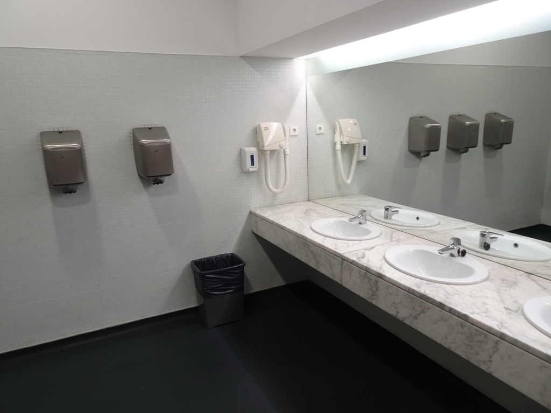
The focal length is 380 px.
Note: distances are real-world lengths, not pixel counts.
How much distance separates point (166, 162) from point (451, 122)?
1765mm

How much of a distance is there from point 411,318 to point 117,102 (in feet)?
7.32

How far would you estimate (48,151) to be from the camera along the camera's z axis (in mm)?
2232

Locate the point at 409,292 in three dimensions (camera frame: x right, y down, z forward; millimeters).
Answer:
(573, 369, 1606)

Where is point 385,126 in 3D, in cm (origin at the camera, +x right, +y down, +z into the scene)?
(74, -54, 254)

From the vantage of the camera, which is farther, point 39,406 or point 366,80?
point 366,80

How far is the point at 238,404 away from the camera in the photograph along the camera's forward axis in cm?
206

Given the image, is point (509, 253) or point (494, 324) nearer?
point (494, 324)

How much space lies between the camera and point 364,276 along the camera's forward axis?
1882mm

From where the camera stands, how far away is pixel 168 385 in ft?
7.34

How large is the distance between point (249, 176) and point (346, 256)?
4.37 feet

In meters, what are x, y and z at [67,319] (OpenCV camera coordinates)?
(-1.47, 0.80, 2.65)

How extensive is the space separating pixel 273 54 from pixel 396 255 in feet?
5.83

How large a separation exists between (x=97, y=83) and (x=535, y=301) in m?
2.67

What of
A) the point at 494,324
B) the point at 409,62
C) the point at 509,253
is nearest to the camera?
the point at 494,324

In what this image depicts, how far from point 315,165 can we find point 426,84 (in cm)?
122

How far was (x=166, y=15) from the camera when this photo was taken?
8.46 ft

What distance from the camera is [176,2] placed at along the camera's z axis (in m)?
2.59

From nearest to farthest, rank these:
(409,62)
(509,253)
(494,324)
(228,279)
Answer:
1. (494,324)
2. (509,253)
3. (409,62)
4. (228,279)

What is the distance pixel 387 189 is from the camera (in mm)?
2578

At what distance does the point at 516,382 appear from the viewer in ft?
4.01

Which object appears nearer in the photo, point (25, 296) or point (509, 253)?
point (509, 253)

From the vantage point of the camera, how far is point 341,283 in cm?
209
